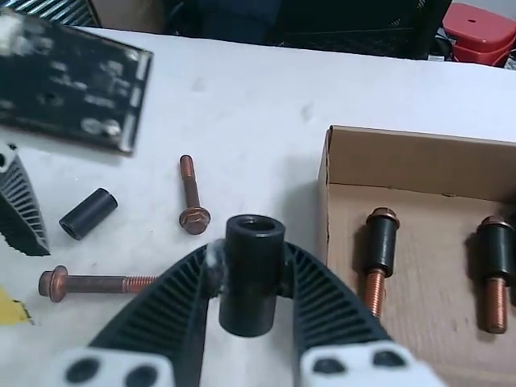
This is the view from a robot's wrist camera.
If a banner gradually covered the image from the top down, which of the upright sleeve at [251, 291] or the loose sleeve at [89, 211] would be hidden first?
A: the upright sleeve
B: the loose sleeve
B

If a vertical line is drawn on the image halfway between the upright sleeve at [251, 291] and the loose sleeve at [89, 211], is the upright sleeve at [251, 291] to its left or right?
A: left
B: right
B

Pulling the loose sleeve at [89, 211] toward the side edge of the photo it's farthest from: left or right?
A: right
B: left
A

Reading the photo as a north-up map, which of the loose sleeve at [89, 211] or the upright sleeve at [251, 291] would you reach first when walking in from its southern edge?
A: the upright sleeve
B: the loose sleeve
A

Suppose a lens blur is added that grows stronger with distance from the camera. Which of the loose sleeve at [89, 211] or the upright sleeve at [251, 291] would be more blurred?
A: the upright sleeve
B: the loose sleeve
B

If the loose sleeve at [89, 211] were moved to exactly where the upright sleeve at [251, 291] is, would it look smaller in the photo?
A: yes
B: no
B

